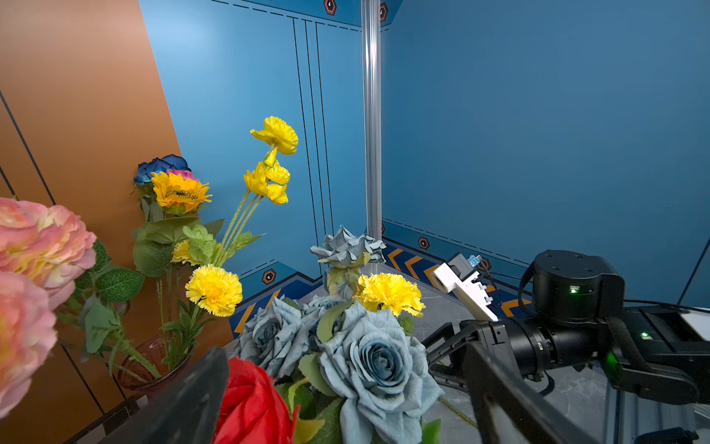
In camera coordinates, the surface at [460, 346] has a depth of 10.8 inches.
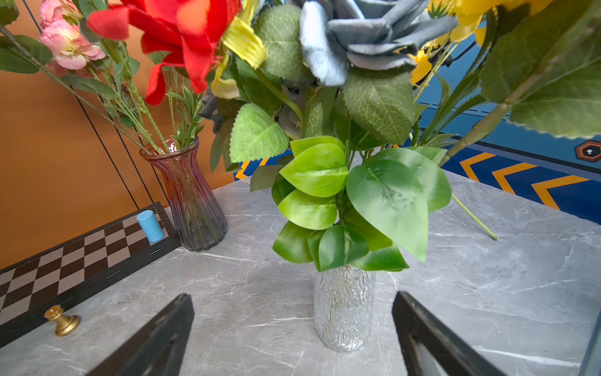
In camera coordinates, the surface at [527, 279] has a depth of 13.6 inches.
